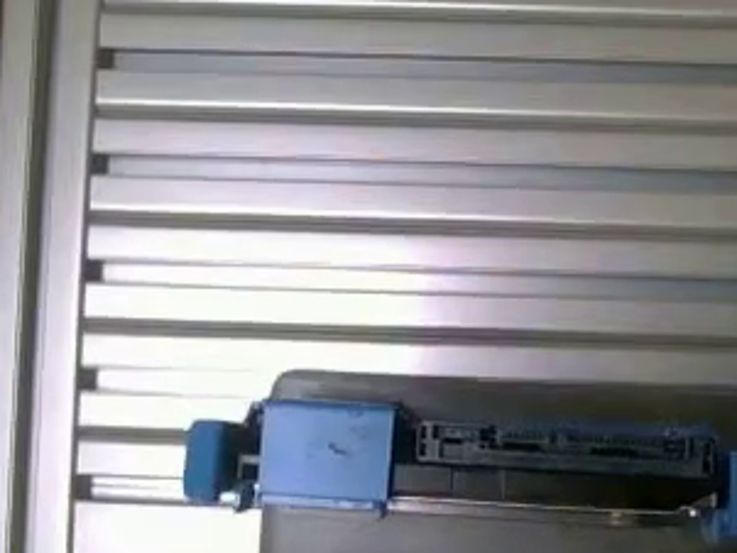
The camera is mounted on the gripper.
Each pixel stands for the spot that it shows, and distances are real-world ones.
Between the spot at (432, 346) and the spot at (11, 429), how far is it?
15.7 cm
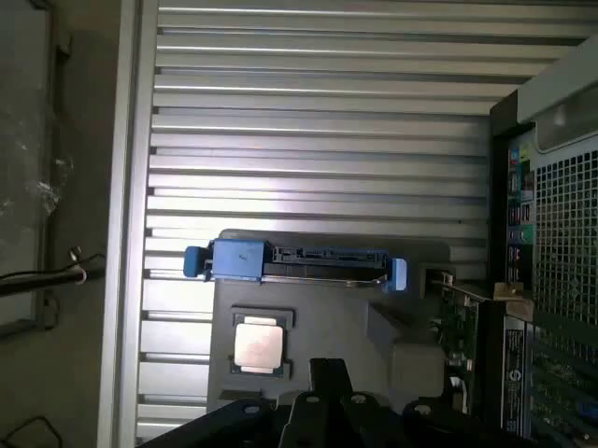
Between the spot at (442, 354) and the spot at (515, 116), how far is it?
21.1 cm
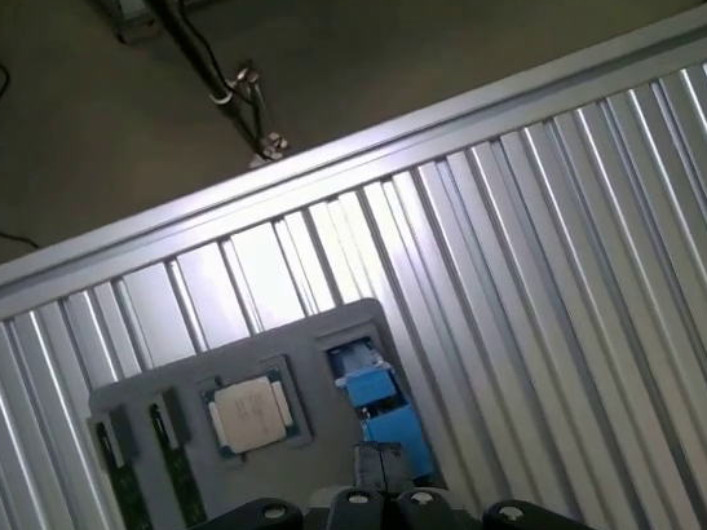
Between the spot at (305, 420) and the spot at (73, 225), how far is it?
105.2 cm
